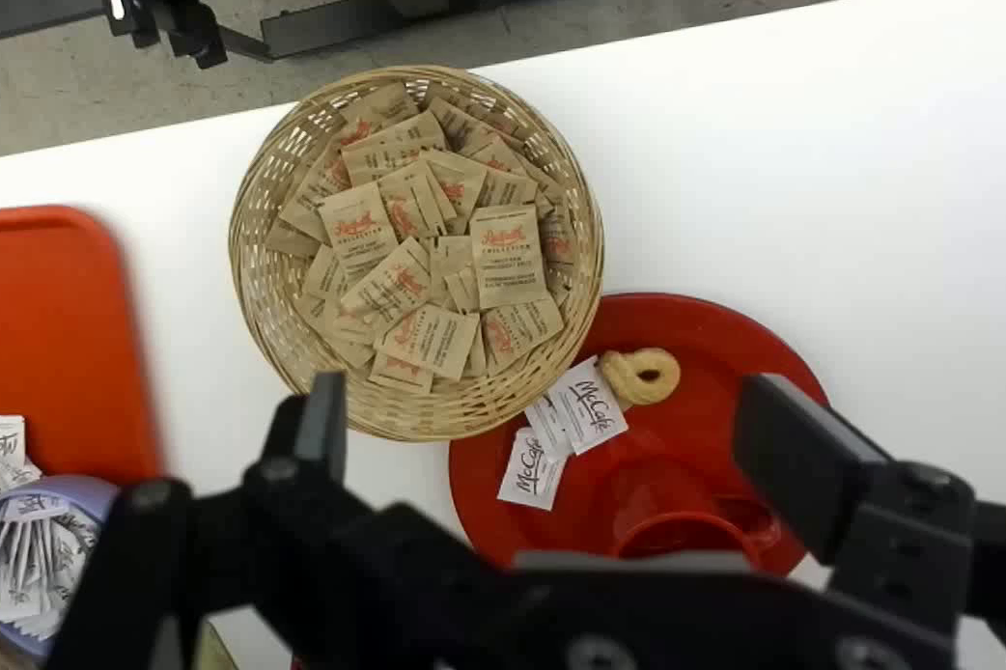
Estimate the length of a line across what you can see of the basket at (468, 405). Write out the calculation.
Real size ≈ 22.6 cm
Edge pixels: (257, 153), (578, 348)
Size in the image = √((578 - 257)² + (348 - 153)²) = 376 px
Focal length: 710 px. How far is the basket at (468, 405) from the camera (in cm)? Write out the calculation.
Depth = focal length × real size / size in the image = 710 × 22.6 / 376 = 42.7 cm
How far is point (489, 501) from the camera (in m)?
0.538
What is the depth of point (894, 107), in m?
0.432
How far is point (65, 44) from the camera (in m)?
1.430
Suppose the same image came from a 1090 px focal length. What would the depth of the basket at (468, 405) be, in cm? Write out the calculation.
Depth = focal length × real size / size in the image = 1090 × 22.6 / 376 = 65.5 cm
